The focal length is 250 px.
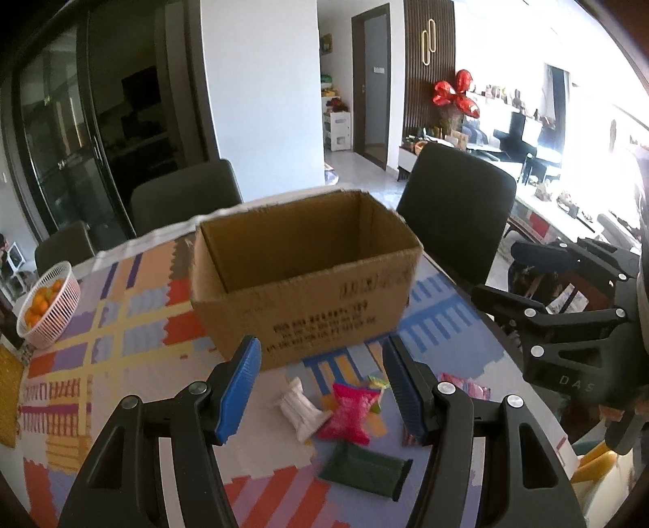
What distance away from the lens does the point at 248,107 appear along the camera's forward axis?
1.033m

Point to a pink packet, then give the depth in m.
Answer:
(348,412), 0.235 m

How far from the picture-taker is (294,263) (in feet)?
1.249

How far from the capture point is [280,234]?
339 millimetres

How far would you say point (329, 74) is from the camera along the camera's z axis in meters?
3.047

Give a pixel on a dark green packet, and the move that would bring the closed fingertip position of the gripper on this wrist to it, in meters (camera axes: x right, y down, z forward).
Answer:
[362,469], offset (0.043, 0.167, 0.071)

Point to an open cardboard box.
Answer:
(308, 280)

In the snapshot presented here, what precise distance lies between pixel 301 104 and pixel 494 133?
3.220 metres

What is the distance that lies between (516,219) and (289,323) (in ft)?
6.853

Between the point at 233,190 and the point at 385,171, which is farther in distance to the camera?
the point at 385,171

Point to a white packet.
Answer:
[298,408]

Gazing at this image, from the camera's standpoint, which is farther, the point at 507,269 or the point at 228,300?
the point at 507,269

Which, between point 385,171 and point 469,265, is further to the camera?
point 385,171

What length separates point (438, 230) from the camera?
743 millimetres

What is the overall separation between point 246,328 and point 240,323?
10 mm

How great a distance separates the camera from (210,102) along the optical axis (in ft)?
3.073

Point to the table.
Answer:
[152,274]

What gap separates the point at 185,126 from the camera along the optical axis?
1.099 metres

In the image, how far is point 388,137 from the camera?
7.836 ft

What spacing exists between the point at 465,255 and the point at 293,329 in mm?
647

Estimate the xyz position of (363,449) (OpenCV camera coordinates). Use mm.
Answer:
(45, 187, 221)

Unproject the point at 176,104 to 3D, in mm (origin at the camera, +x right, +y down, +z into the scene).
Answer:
(-839, -990, 1002)
